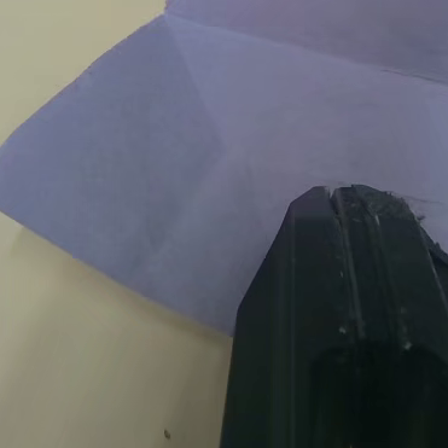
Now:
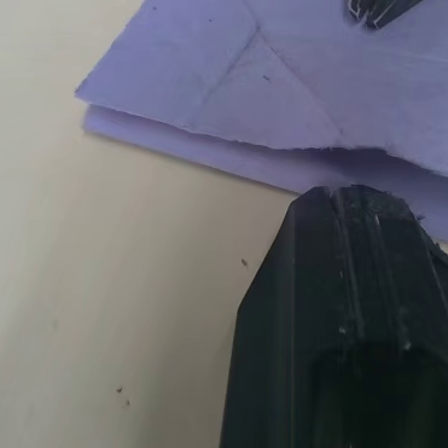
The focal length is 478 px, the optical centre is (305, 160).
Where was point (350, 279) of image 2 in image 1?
on the gripper
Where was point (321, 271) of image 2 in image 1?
on the gripper
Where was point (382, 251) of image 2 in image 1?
on the gripper
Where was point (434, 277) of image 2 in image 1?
on the gripper
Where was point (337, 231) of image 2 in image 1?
on the gripper
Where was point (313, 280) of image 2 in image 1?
on the gripper
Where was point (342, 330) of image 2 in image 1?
on the gripper
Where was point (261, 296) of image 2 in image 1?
on the gripper
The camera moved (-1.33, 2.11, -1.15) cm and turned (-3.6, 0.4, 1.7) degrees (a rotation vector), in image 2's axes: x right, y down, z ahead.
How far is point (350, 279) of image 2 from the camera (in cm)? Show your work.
In image 1: it moves with the camera, so can't triangulate
Estimated depth ≈ 6.2 cm
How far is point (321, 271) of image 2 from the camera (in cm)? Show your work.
In image 1: it moves with the camera, so can't triangulate
Estimated depth ≈ 6.2 cm
